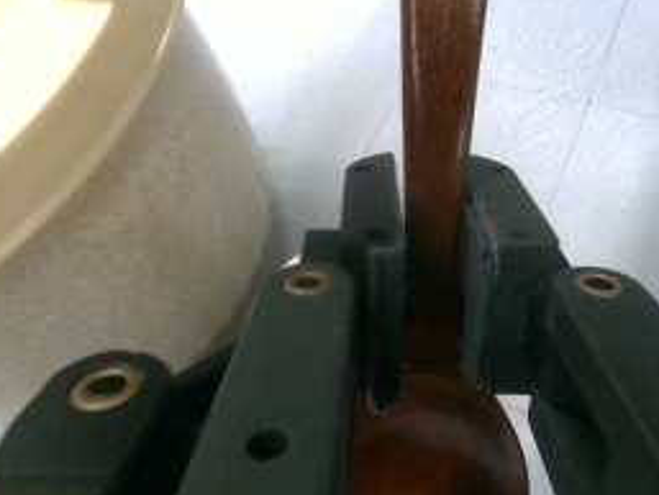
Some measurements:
Estimate the distance from the camera to the brown wooden spoon near (439, 150).
a: 6.7 cm
b: 3.3 cm
c: 9.5 cm
d: 4.7 cm
c
depth check: point (119, 132) vs point (175, 96), which is farther
a: point (119, 132)
b: point (175, 96)
b
What distance is point (8, 350) from the camera at?
a: 33.0 cm
b: 68.6 cm
c: 15.9 cm
c
From the viewpoint of this shot, is point (52, 103) under 8 cm away?
a: Yes
b: No
b
Check whether the distance from the camera to point (57, 73) exceeds 20 cm.
a: No
b: Yes
a
Which is the closer of the two, point (83, 39) or point (157, 237)?
a: point (83, 39)
b: point (157, 237)
a
